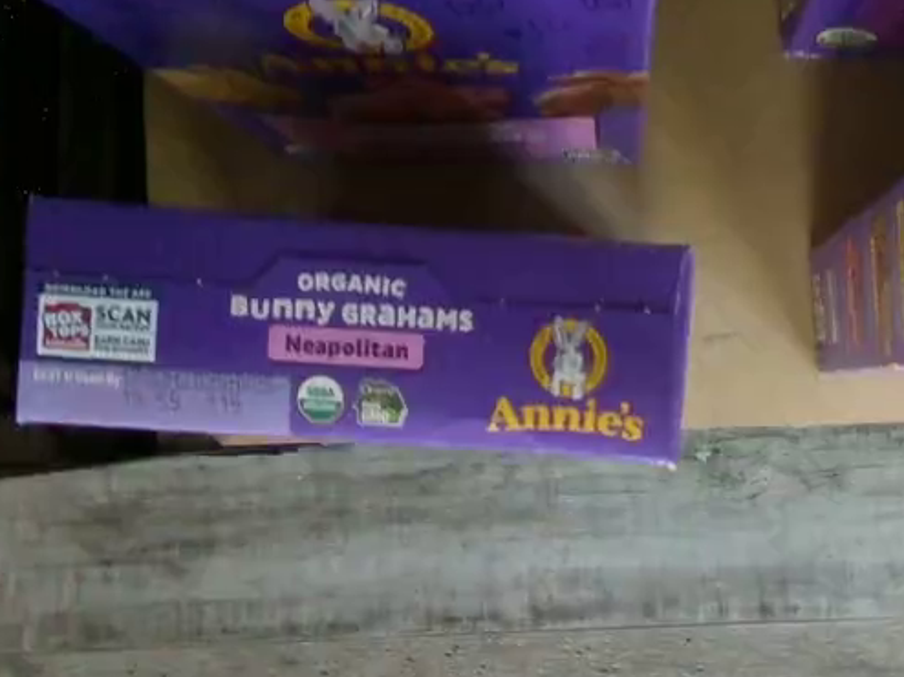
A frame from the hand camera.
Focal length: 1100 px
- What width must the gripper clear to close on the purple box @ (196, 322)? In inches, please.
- 1.7 in
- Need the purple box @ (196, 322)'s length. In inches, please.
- 5.3 in
